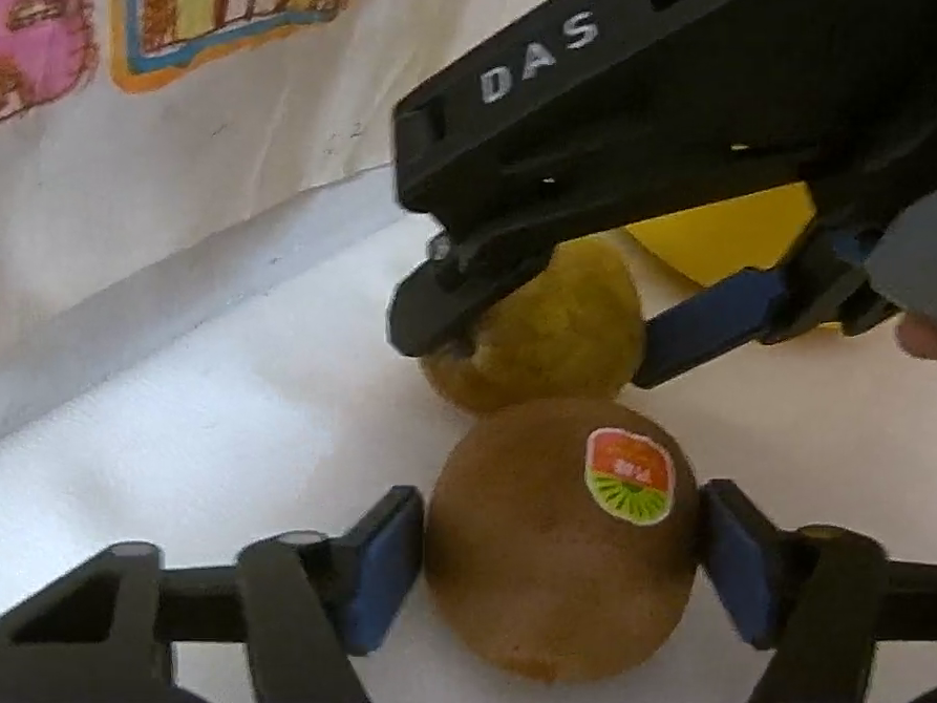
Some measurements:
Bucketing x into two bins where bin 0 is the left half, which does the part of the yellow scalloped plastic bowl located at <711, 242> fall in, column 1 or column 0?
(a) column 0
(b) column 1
b
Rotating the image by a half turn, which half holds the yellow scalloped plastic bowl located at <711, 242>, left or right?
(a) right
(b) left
b
